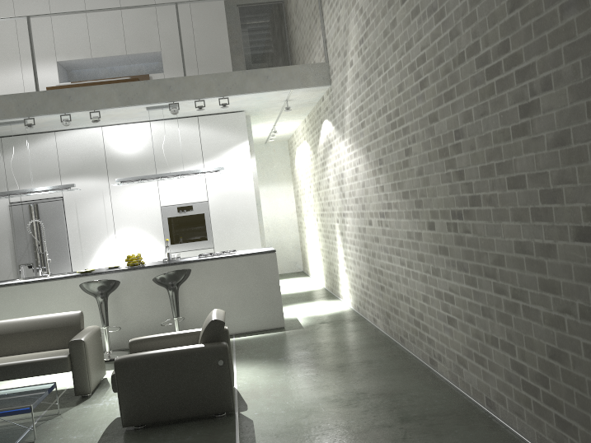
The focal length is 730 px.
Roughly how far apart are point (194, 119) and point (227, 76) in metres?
1.61

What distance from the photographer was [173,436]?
5079mm

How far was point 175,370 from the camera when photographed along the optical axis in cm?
534

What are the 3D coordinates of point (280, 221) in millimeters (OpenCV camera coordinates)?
(-337, -9, 16653)

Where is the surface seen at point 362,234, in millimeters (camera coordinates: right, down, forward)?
(785, 150, 8580)

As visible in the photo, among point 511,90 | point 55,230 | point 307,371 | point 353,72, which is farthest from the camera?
point 55,230

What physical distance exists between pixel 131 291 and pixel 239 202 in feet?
8.43

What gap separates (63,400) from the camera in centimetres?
659

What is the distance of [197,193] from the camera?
35.5ft

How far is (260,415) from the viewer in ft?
17.5

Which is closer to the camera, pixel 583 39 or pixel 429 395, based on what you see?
pixel 583 39

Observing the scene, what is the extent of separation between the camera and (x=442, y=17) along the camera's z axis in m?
4.71

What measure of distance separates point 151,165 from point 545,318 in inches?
313

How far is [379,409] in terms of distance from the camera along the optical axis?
16.7 feet

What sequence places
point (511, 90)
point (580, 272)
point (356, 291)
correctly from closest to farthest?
point (580, 272)
point (511, 90)
point (356, 291)

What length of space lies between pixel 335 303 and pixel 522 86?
24.2ft

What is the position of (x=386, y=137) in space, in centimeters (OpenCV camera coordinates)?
(84, -77, 673)

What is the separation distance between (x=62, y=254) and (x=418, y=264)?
631cm

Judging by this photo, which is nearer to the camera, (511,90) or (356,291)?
(511,90)

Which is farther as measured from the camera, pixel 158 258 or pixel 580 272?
pixel 158 258

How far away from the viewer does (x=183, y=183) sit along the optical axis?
1081 centimetres

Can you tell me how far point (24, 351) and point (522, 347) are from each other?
494cm

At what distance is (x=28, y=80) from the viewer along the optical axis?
41.6 feet
